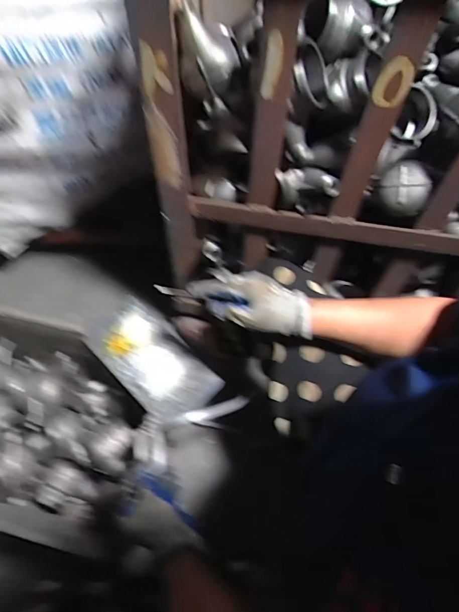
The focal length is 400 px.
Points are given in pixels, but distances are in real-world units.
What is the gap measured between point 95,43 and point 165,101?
0.323 meters

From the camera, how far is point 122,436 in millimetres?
725

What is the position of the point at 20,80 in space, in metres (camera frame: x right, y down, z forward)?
(-0.359, -0.387, 0.684)

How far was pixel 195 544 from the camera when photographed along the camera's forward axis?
0.442 metres

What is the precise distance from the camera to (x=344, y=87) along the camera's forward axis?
21.37 inches

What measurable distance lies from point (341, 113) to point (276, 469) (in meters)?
0.701

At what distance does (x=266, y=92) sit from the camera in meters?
0.480

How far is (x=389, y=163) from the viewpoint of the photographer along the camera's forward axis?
57.3 centimetres

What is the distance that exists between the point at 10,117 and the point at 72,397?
0.529 metres

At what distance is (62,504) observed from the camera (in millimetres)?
755

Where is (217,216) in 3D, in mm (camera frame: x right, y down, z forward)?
(-20, -148, 664)

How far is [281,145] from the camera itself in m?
0.548

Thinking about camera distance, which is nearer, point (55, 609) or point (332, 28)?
point (55, 609)

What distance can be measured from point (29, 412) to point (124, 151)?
585 mm

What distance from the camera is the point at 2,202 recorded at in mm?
890

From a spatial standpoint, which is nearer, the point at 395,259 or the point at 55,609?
the point at 55,609

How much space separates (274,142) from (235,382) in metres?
0.529

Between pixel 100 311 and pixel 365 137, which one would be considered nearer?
pixel 365 137

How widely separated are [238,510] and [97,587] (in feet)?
1.562

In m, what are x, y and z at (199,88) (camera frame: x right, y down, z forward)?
(-0.044, -0.315, 0.579)

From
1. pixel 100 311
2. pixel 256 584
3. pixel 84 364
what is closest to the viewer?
pixel 256 584

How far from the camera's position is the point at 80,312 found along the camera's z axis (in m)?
1.060

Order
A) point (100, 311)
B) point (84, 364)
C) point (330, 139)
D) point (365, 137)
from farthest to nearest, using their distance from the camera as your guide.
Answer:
point (100, 311)
point (84, 364)
point (330, 139)
point (365, 137)
